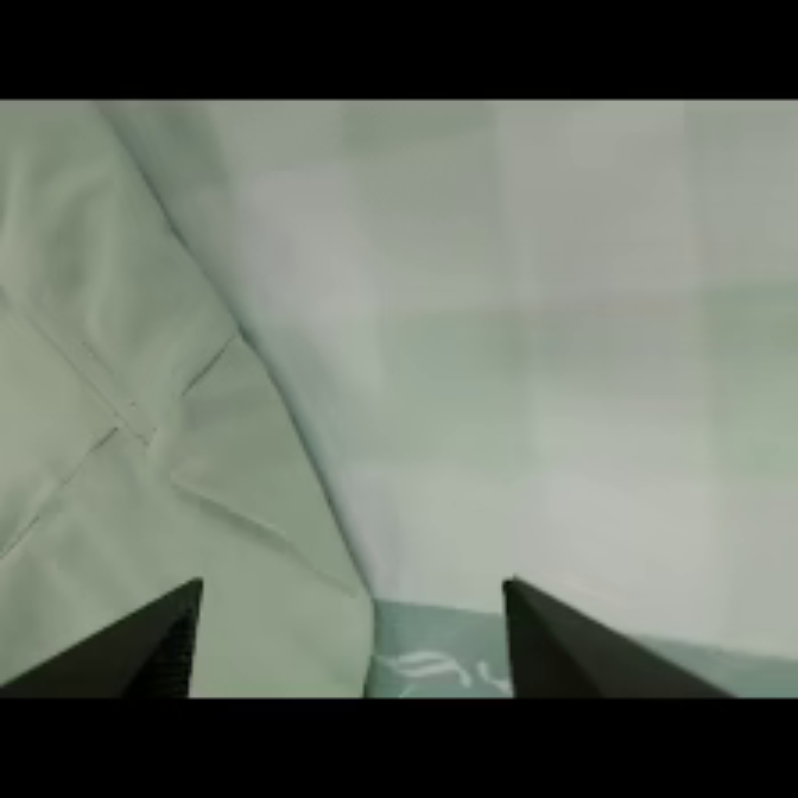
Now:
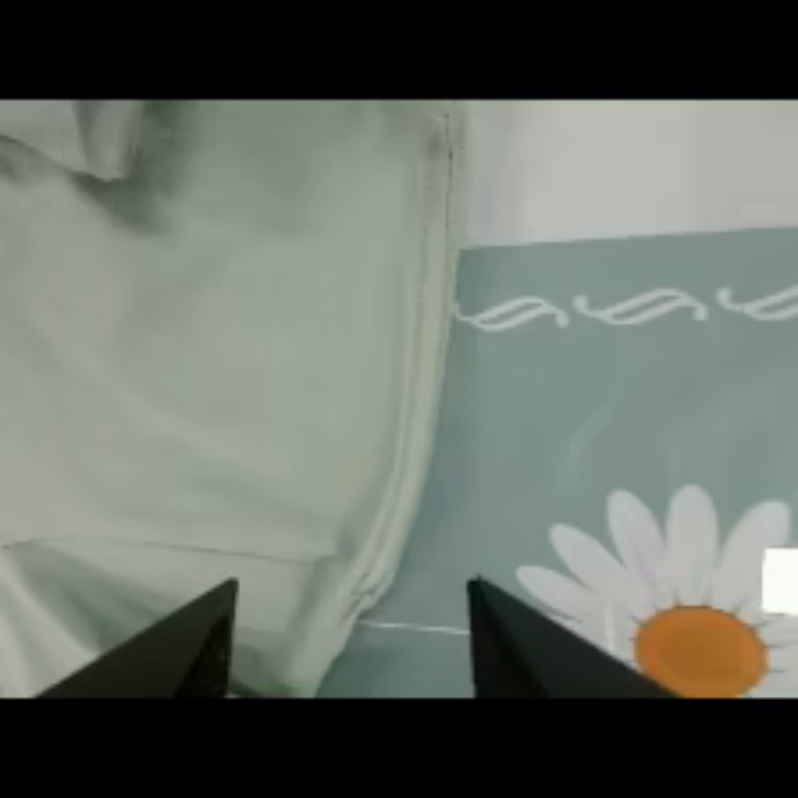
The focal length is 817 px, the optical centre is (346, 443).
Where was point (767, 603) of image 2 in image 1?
out of view
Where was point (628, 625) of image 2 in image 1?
out of view
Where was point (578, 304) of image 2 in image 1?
hidden
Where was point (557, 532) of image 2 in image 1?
out of view
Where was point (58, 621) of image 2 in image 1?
out of view
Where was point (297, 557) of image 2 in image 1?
out of view
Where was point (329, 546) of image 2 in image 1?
out of view
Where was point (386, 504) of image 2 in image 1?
out of view
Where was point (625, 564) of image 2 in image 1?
out of view
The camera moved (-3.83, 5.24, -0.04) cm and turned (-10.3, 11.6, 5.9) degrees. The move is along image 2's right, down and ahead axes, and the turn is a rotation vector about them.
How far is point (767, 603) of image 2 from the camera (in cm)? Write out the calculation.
In image 1: out of view, so can't triangulate
Depth by eye ≈ 24.7 cm
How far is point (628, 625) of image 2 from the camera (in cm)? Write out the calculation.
In image 1: out of view, so can't triangulate
Depth by eye ≈ 26.8 cm
